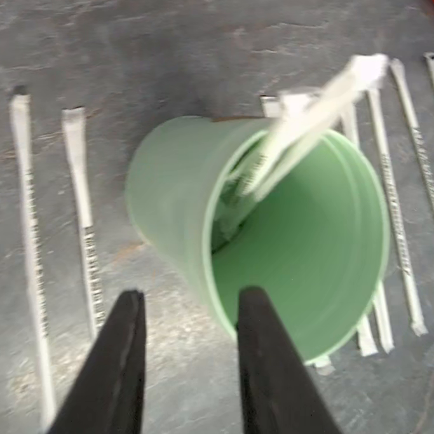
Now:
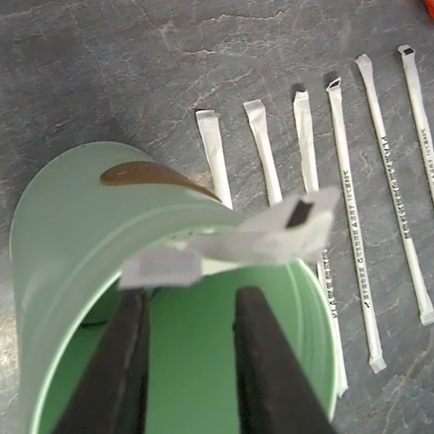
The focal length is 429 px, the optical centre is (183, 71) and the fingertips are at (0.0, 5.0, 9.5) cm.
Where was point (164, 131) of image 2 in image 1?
[238, 111]
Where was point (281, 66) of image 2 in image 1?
[328, 65]
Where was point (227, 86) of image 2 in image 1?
[286, 78]
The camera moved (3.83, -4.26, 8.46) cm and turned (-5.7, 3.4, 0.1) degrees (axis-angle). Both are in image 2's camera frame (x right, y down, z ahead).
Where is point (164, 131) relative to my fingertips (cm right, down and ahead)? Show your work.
Same point in image 1: (238, 111)
Lens distortion: small
Corrected for the turn = (238, 111) rotated by (5.7, -3.4, -0.1) degrees = (212, 68)
Shift in y = 68 - 131 = -63 px
Pixels from centre = 68 - 71 = -3 px
Depth = (focal length * move down - pixels from centre * move ahead) / shift = (429 * (-4.26) - (-3) * 8.46) / (-63) = (-1827.54 - (-25.38)) / (-63) = -1802.16 / (-63) = 28.6 cm
Right of the camera ~ -1.2 cm
Down from the camera ~ 3.8 cm
Offset = (right, down, depth) - fingertips = (-1.2, 3.8, 28.6) - (0.0, 5.0, 9.5) = (-1.2, -1.2, 19.1) cm
Is that point where the fingertips would close? no
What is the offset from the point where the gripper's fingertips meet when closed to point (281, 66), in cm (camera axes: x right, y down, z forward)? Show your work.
Same point in image 1: (328, 65)
Lens distortion: small
Corrected for the turn = (328, 65) rotated by (5.7, -3.4, -0.1) degrees = (301, 22)
Shift in y = 22 - 66 = -44 px
Pixels from centre = 22 - 71 = -49 px
Depth = (focal length * move down - pixels from centre * move ahead) / shift = (429 * (-4.26) - (-49) * 8.46) / (-44) = (-1827.54 - (-414.54)) / (-44) = -1413 / (-44) = 32.1 cm
Right of the camera = (x - centre x) * depth / focal length = (281 - 183) * 32.1 / 429 = 7.3 cm
Down from the camera = (y - centre y) * depth / focal length = (66 - 71) * 32.1 / 429 = -0.4 cm
Offset = (right, down, depth) - fingertips = (7.3, -0.4, 32.1) - (0.0, 5.0, 9.5) = (7.3, -5.4, 22.6) cm
Is that point where the fingertips would close? no
